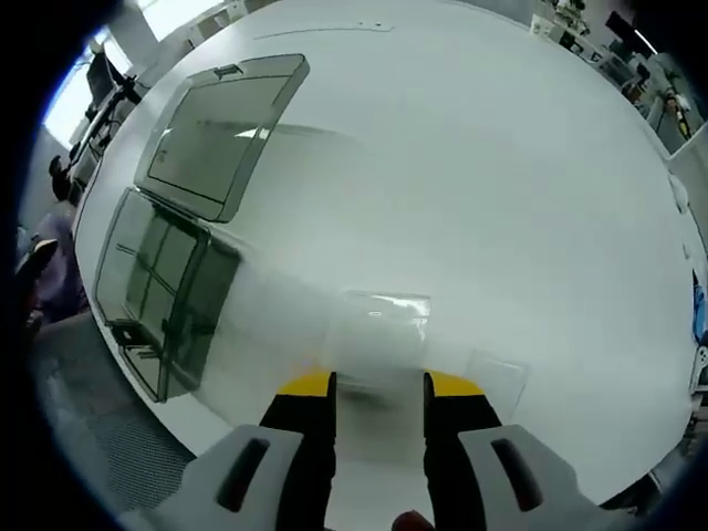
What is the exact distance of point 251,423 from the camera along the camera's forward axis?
0.118 metres

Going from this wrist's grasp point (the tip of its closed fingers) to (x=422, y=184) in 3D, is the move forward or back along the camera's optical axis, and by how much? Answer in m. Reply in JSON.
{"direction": "forward", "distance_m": 0.023}

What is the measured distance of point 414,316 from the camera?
5.20 inches

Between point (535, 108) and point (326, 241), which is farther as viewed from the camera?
point (535, 108)

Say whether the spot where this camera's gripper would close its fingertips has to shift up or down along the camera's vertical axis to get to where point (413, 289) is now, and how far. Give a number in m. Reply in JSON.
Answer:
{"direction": "up", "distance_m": 0.044}

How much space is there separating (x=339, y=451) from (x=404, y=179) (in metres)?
0.187

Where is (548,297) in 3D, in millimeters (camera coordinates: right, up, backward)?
(125, -20, -130)

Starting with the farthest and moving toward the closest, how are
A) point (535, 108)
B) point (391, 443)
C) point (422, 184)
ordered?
point (535, 108), point (422, 184), point (391, 443)

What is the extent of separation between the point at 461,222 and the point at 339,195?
0.084m

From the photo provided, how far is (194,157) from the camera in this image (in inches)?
4.60

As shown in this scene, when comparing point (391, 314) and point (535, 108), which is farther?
point (535, 108)

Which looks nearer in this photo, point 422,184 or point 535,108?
point 422,184

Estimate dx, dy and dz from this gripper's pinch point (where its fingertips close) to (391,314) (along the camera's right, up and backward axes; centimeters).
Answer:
(-0.1, 2.9, -0.5)

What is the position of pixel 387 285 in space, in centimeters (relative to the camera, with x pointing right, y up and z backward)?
(0.9, -1.0, -13.6)

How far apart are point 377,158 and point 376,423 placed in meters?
0.177

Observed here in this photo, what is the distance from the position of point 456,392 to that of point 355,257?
94mm

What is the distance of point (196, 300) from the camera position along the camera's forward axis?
0.103 m

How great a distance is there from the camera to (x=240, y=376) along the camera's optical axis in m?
0.126

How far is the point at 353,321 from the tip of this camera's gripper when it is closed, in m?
0.034

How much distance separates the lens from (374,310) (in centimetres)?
13.4

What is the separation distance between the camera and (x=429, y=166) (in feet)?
0.503

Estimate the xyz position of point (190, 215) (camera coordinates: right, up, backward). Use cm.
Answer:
(-10.6, 3.2, -10.3)

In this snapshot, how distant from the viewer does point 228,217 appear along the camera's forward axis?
0.107 meters

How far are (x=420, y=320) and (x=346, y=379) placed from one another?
56 millimetres

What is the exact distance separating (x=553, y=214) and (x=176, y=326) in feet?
0.882

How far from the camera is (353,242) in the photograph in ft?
0.467

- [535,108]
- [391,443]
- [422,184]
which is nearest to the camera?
[391,443]
